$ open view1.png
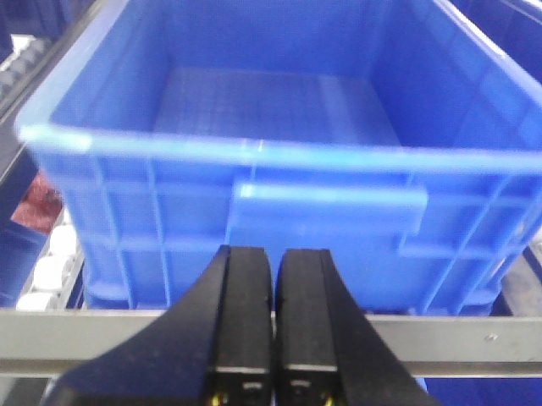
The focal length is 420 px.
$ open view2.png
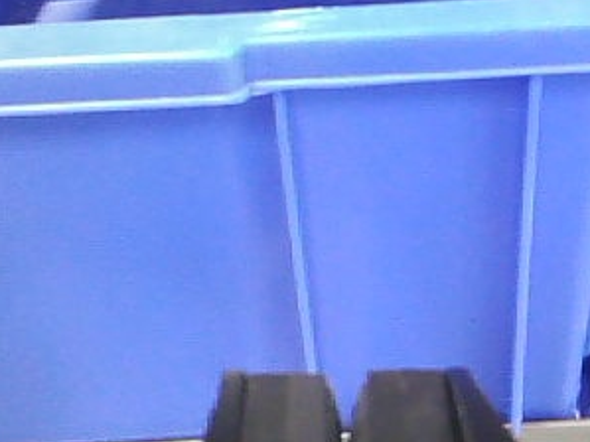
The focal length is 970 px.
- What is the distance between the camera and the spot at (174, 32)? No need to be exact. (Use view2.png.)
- About 10 in.
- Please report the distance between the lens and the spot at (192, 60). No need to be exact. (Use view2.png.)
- About 9 in.
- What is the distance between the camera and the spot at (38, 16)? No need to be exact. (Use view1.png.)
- About 28 in.
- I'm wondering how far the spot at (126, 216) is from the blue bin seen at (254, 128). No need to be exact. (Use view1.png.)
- About 11 in.
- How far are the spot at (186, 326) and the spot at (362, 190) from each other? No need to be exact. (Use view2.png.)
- About 3 in.
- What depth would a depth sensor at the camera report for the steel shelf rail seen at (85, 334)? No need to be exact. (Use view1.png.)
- About 12 in.
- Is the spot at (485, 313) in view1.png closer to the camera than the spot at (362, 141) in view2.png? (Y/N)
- N.
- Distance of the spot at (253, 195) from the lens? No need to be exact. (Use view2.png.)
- About 11 in.
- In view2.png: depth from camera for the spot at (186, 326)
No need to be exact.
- About 12 in.
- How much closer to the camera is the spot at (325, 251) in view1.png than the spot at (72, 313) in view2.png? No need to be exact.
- 7 in.
